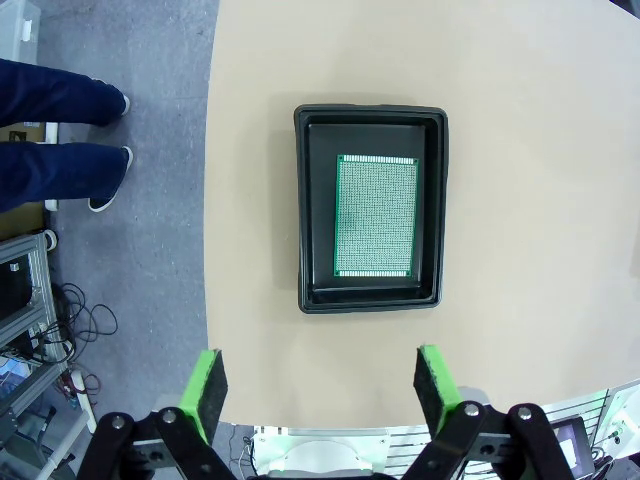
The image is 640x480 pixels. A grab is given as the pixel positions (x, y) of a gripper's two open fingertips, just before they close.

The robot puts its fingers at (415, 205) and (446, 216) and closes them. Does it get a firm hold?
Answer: Yes

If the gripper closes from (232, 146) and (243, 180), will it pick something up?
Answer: No

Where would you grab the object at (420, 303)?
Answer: [[286, 218], [323, 215]]

